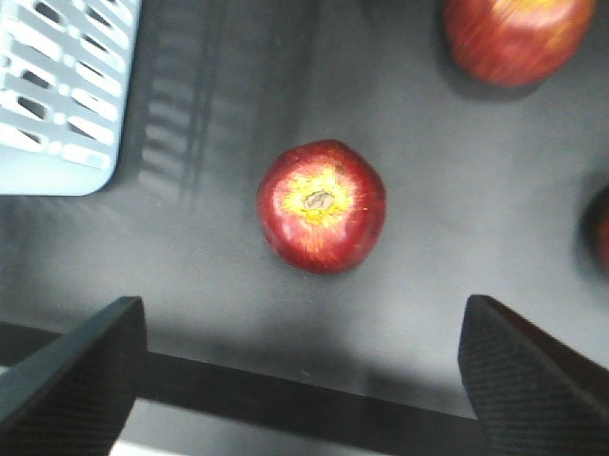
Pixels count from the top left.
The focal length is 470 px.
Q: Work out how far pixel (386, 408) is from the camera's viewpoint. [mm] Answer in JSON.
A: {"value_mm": 287}
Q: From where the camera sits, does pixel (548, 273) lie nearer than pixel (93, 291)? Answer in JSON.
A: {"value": true}
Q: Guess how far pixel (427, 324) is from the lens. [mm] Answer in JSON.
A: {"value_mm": 297}
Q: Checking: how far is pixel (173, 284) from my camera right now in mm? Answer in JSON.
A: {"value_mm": 328}
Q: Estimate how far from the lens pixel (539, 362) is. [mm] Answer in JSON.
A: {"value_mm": 87}
